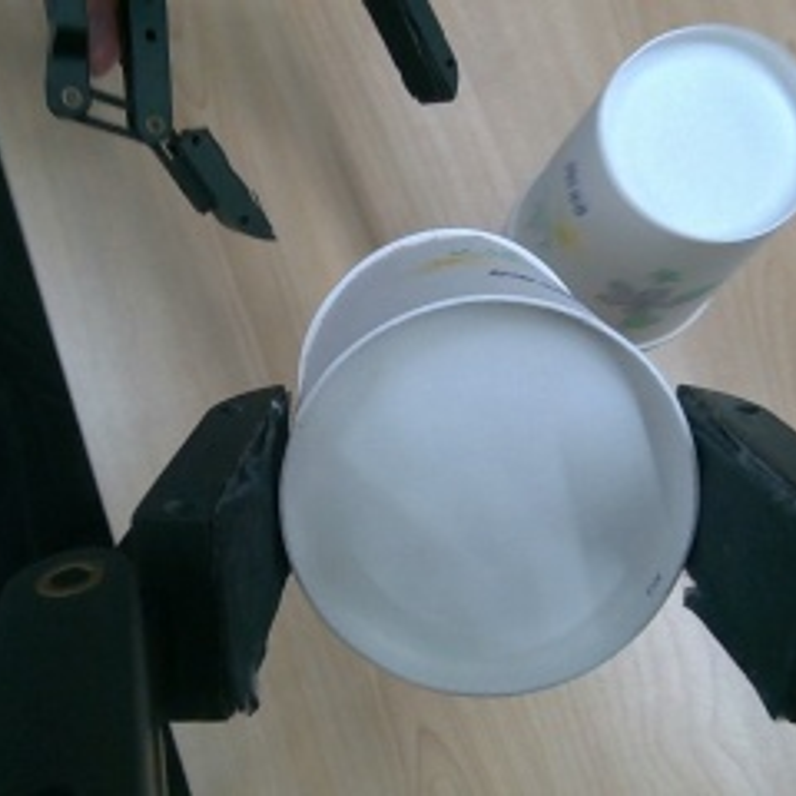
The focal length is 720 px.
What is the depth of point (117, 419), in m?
0.33
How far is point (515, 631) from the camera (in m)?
0.09
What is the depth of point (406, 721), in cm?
31.6
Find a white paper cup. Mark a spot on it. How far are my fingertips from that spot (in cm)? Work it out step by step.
Where the fingertips would meet: at (473, 439), depth ≈ 11.2 cm
White paper cup: at (688, 164), depth ≈ 16.5 cm
Ahead = object depth - fingertip depth = 16.5 - 11.2 = 5.3 cm
Right of the fingertips ≈ 5.3 cm
Down from the fingertips ≈ -6.0 cm
Distance = √(ahead² + right² + down²) = √(5.3² + 5.3² + (-6.0)²) = 9.6 cm
